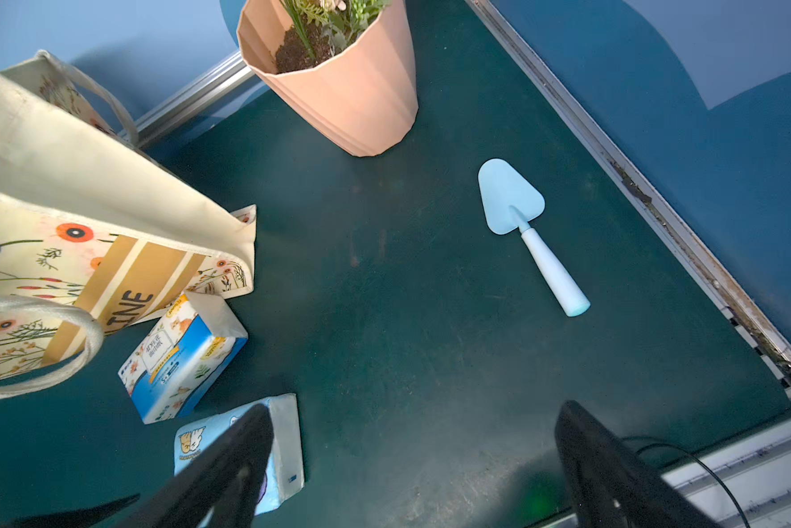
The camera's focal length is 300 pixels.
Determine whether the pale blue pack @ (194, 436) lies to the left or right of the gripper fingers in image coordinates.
left
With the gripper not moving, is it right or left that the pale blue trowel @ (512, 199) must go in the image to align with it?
left
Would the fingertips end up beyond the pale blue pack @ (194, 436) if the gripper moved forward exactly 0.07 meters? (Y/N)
N
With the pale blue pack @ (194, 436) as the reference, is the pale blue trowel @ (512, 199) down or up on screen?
up
